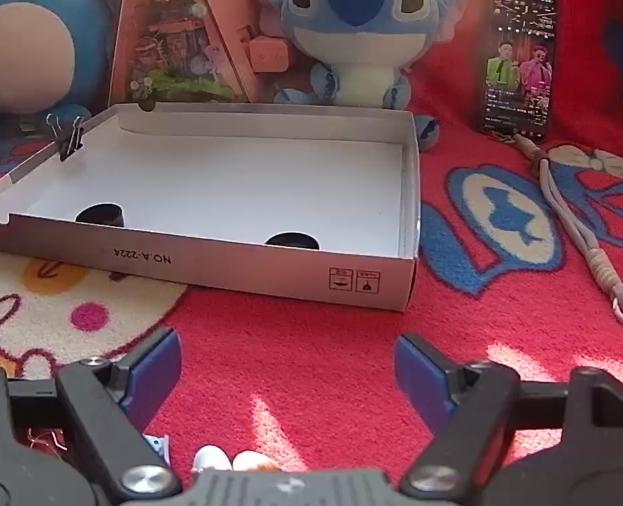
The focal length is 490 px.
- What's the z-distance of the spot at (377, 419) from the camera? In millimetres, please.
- 204mm.
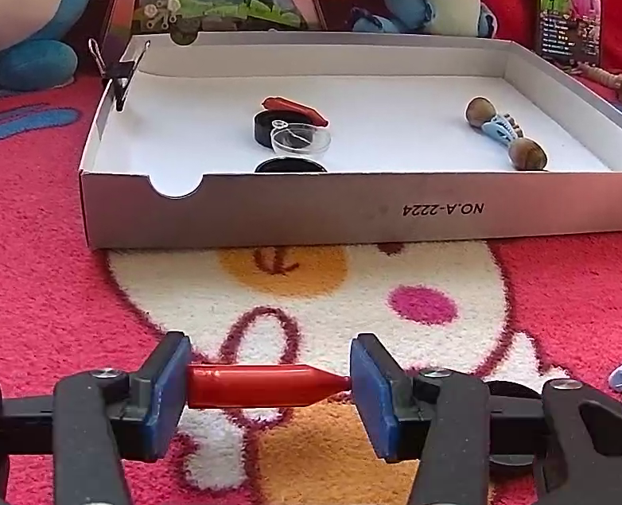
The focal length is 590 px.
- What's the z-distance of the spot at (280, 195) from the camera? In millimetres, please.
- 224mm.
